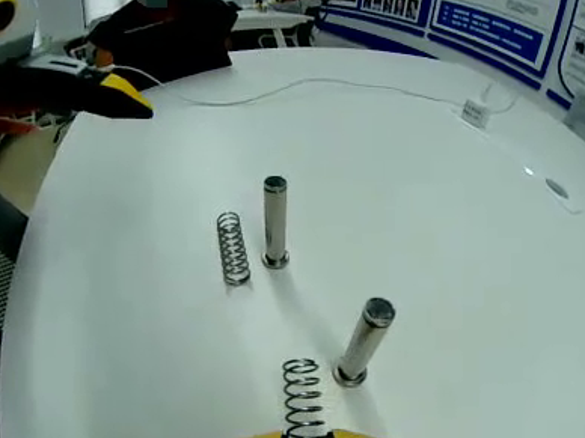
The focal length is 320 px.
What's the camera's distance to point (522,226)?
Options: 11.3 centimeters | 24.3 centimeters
24.3 centimeters
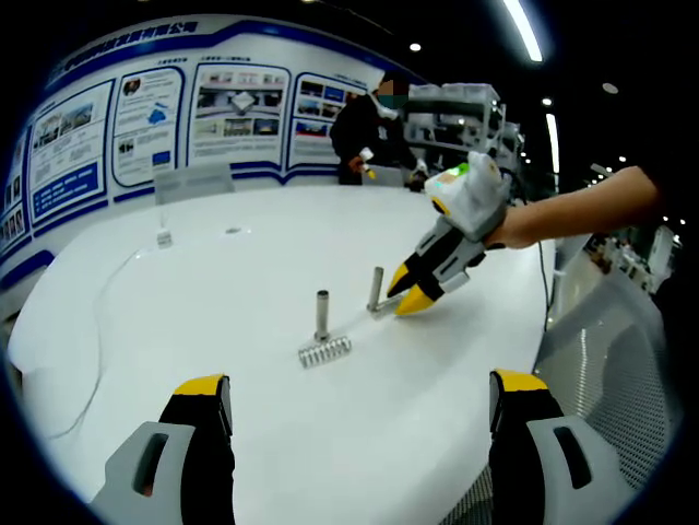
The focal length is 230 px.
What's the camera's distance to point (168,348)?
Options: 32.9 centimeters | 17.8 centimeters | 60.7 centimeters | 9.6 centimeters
17.8 centimeters
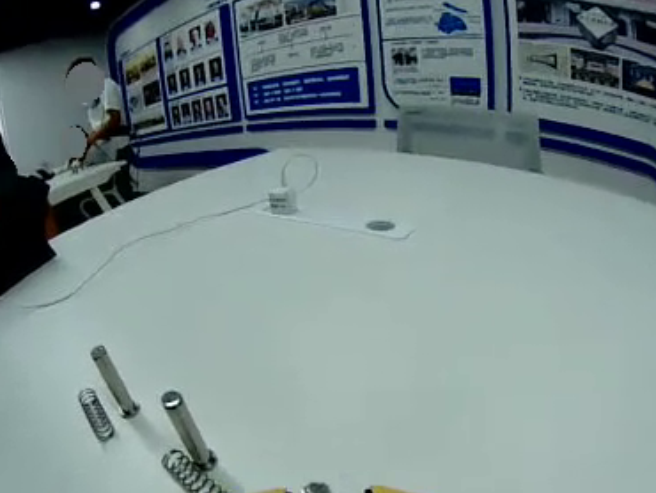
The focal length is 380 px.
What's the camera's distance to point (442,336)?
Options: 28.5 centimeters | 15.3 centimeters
28.5 centimeters
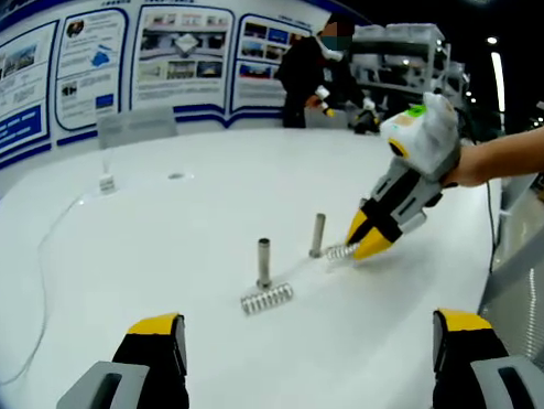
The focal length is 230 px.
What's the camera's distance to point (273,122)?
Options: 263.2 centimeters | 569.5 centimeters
263.2 centimeters
